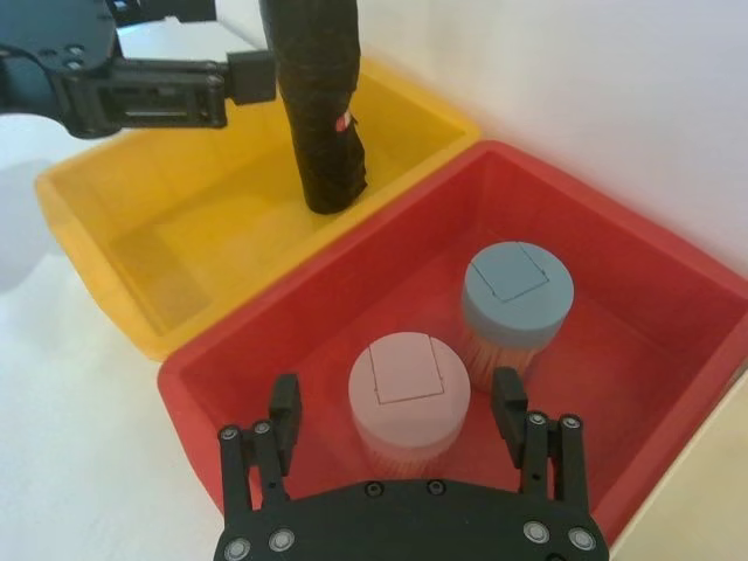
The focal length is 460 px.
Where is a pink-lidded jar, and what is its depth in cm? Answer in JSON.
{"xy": [410, 371], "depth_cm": 19.4}
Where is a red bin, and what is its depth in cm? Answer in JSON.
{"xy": [656, 317], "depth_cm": 26.4}
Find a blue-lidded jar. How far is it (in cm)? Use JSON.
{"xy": [518, 292], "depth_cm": 20.7}
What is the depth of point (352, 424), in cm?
26.5
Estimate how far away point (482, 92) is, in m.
0.32
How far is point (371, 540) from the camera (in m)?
0.10
